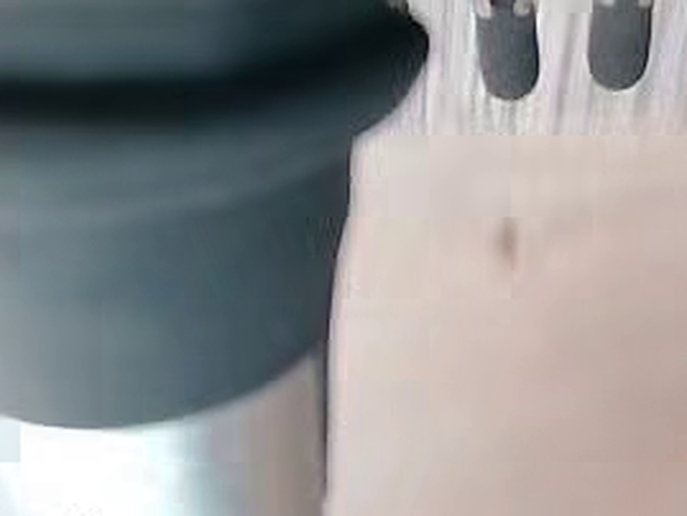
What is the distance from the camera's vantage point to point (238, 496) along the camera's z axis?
0.203 ft

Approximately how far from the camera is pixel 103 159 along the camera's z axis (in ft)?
0.17

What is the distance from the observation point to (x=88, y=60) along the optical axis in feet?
0.17

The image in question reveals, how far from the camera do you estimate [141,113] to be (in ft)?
0.17

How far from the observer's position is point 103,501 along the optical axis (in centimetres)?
6.0

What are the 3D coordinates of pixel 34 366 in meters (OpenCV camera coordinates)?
(-0.020, 0.007, 0.057)

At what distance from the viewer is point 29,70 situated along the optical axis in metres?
0.05

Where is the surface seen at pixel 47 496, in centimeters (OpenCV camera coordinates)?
(-2.1, 1.7, 6.2)

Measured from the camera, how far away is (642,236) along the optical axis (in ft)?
0.79

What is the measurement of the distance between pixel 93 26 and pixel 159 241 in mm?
13

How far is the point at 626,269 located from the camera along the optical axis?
243 mm

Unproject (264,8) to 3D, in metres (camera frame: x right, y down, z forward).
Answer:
(-0.005, -0.015, 0.051)

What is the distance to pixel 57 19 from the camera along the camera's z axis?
0.05m

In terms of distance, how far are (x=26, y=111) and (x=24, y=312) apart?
13 mm
